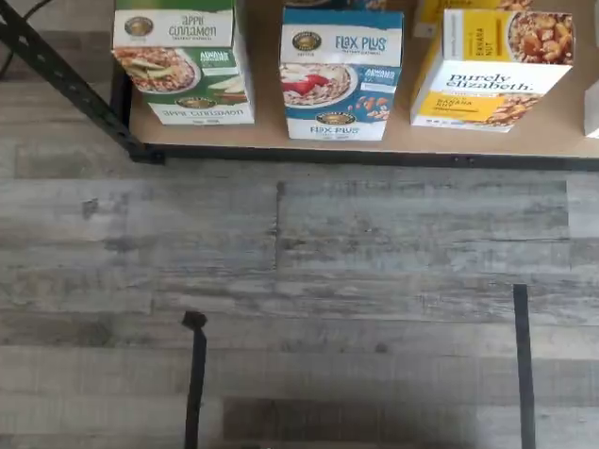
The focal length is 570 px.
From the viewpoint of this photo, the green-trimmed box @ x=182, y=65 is 612 millimetres away.
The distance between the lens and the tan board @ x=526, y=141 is 765 millimetres.
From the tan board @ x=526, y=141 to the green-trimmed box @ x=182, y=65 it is 459 millimetres.
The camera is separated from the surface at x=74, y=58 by 888 millimetres.
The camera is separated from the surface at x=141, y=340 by 821 millimetres.
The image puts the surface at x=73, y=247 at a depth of 847 millimetres.
